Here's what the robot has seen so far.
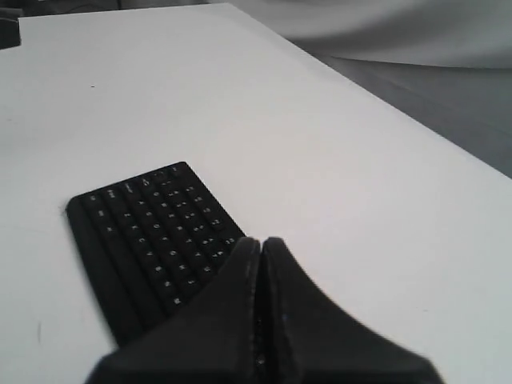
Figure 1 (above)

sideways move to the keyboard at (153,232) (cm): left: 10.1
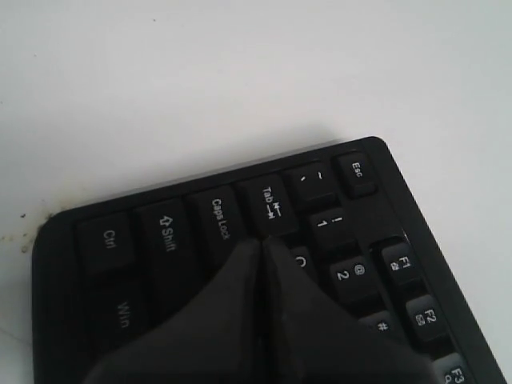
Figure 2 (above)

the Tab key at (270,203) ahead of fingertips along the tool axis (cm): 3.1
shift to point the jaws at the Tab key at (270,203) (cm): right: 0.4, up: 1.4
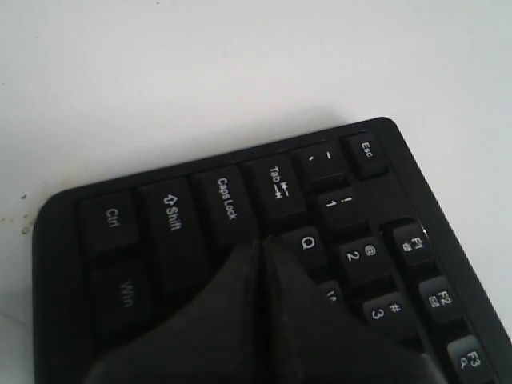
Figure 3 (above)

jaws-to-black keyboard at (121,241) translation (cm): left: 4.4, up: 1.0, forward: 1.0
